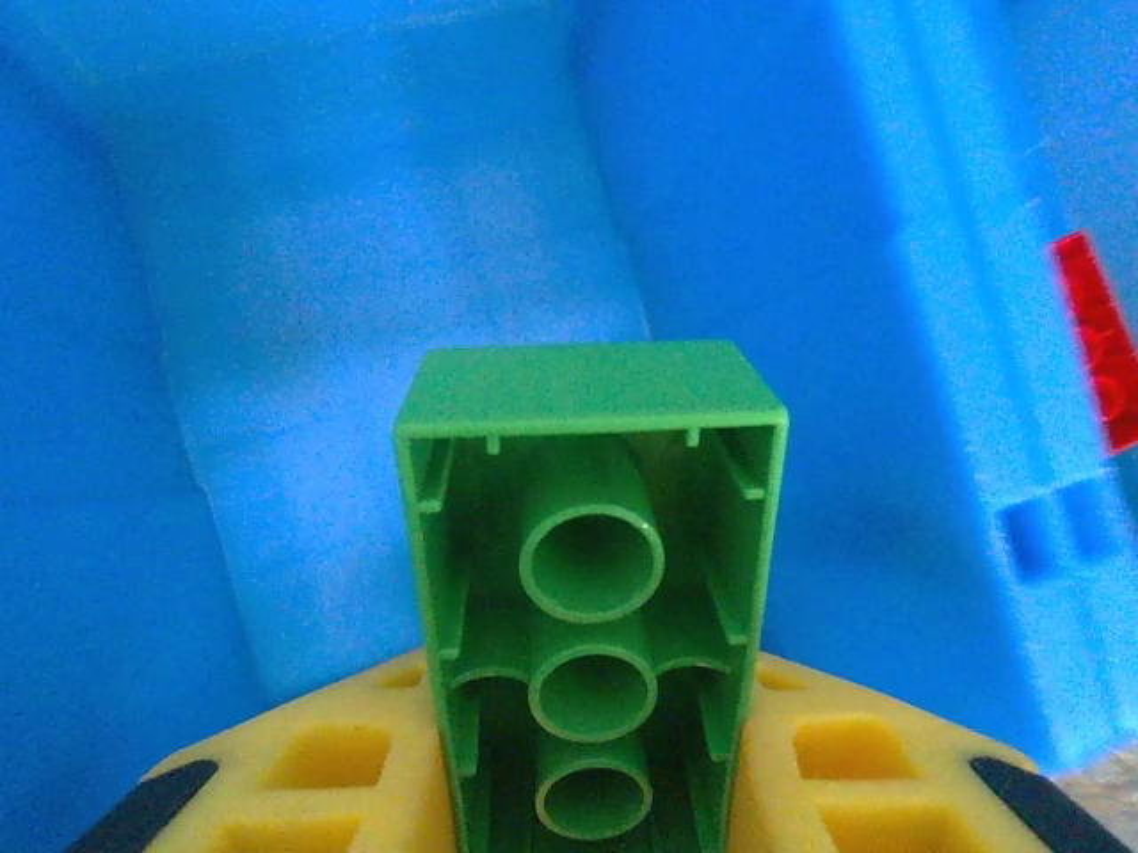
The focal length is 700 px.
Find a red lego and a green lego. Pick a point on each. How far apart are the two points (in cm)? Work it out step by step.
Red lego: at (1105, 333), depth ≈ 20.5 cm
Green lego: at (591, 487), depth ≈ 6.6 cm
Offset across the image ≈ 15.9 cm
Depth offset = 20.5 − 6.6 = 13.9 cm
Straight-line distance = √(offset across the image² + depth offset²) = √(15.9² + 13.9²) = 21.1 cm
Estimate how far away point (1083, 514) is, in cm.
9.8
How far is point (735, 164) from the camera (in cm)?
13.3
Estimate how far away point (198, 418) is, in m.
0.178
